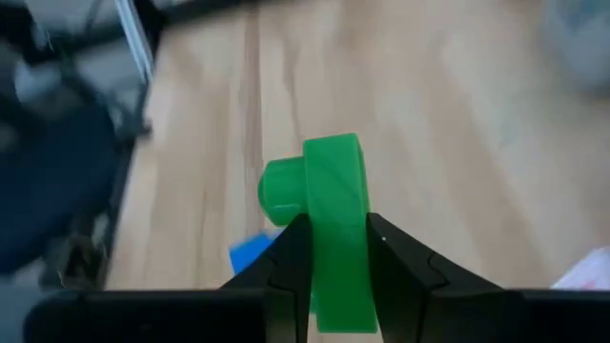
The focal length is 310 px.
Find the depth of the spot at x=496, y=16. Answer in a sentence. -> The distance between the lens and the spot at x=496, y=16 is 0.383 meters.
Which is farther out, the spot at x=448, y=91 or the spot at x=10, y=146? Answer in a sentence. -> From the camera's viewpoint, the farther of the spot at x=448, y=91 and the spot at x=10, y=146 is the spot at x=10, y=146.
Could you estimate how far the spot at x=425, y=68 is from the camera? Answer in a sentence. -> In this image, the depth of the spot at x=425, y=68 is roughly 0.368 meters.
